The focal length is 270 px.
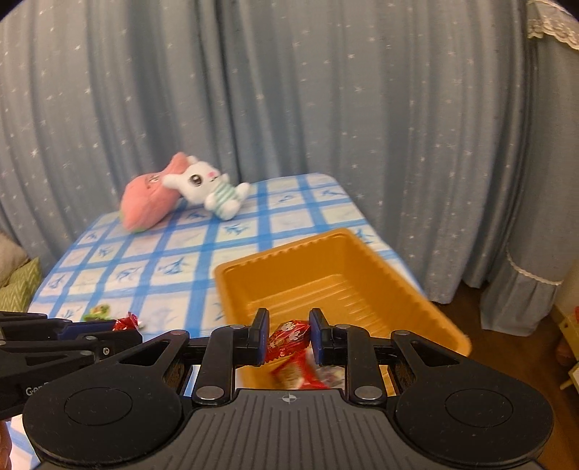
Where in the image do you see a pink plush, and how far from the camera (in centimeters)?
(150, 202), 57.9 centimeters

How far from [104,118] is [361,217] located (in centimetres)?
84.6

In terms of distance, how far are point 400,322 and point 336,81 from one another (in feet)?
2.40

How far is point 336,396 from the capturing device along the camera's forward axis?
2.23 inches

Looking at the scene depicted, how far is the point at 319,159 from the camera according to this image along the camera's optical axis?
0.86 metres

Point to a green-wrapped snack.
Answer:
(97, 311)

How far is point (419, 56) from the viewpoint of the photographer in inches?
26.68

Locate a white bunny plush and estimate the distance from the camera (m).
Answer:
(210, 190), 0.573 m

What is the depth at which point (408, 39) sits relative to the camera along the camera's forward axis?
0.65 meters

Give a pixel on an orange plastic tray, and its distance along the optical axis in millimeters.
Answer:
(325,253), 416 millimeters

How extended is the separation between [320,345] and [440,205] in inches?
44.23

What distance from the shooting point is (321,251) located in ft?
1.36

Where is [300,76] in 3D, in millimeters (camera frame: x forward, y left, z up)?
(700, -37, 528)

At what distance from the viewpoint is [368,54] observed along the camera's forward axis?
2.089ft

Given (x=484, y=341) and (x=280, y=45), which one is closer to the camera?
(x=280, y=45)

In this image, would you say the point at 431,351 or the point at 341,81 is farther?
the point at 341,81

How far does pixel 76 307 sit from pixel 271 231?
44.5 centimetres

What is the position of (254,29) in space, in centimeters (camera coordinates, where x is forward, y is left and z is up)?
(55.1, 9.3, 60.0)

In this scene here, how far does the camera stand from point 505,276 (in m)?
0.96

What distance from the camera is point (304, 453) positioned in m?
0.04
